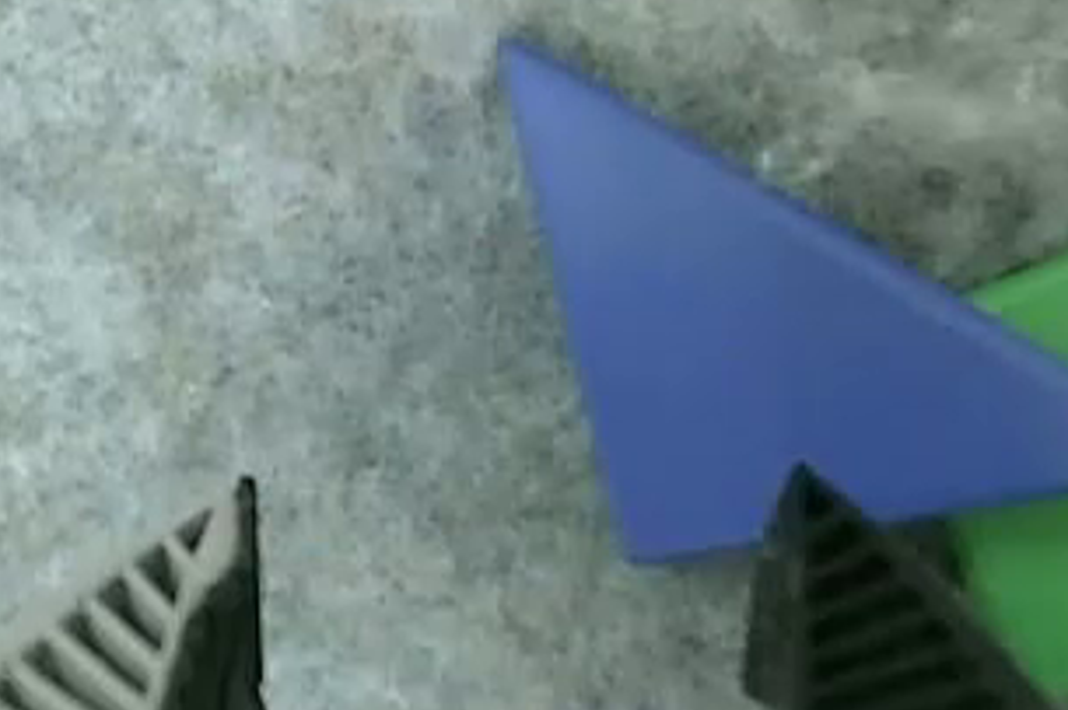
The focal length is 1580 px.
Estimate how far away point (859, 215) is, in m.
0.147
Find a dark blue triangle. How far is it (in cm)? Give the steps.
Position in the image: (747, 344)
Endpoints: (680, 555), (864, 241)
Size in the image = √((864 − 680)² + (555 − 241)²) = 364 px
True size ≈ 3.1 cm
Distance = focal length × true size ÷ size in the image = 1580 × 3.1 ÷ 364 = 13.5 cm
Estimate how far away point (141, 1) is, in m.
0.149
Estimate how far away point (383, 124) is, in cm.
14.9
